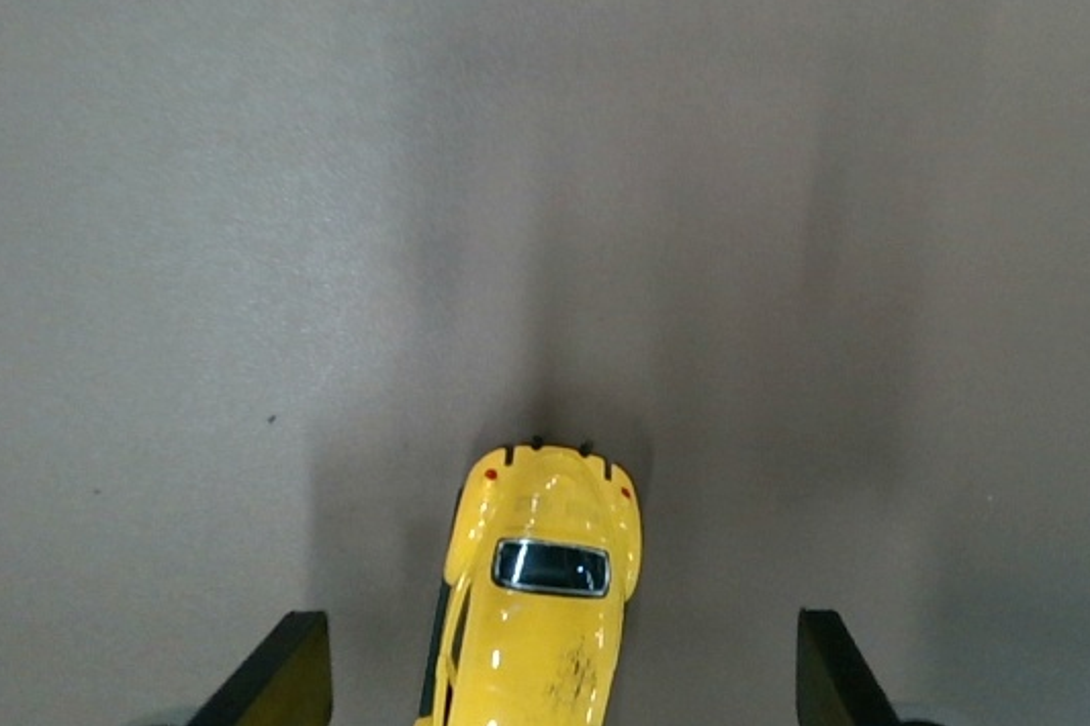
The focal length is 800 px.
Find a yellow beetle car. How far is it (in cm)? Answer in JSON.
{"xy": [542, 557], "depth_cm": 17.0}
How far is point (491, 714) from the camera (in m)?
0.167
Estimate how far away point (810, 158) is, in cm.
19.8
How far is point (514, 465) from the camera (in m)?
0.185
